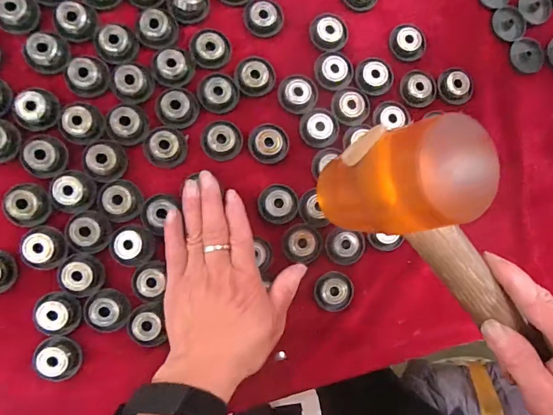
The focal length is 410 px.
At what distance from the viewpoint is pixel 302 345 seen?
0.349 metres

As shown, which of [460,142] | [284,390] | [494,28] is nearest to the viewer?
[460,142]

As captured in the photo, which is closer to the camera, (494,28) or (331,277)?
(331,277)

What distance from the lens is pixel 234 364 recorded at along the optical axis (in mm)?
294

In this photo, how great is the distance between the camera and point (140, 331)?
330mm

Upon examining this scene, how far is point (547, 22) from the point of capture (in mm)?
377

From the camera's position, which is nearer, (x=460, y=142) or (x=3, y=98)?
(x=460, y=142)

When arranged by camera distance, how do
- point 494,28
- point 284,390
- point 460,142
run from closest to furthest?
point 460,142
point 284,390
point 494,28

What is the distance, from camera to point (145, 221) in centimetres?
34.5

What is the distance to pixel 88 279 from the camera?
339mm

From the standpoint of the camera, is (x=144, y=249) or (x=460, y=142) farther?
(x=144, y=249)

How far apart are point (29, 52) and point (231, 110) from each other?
154mm

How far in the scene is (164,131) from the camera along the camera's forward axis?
0.352 m

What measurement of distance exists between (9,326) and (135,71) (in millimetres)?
218

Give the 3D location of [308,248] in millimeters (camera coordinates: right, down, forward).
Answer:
(29, 35, 345)

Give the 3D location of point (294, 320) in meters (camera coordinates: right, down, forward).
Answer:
(0.017, 0.099, 0.354)

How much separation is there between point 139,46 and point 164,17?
0.032m

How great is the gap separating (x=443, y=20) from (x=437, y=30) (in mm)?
13

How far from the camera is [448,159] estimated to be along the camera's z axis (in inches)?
7.10

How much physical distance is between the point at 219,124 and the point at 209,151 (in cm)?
2.4

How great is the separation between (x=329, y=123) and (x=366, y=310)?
0.546ft

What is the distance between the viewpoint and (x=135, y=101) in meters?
0.358

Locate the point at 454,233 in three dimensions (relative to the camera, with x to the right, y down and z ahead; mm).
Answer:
(102, 15, 223)
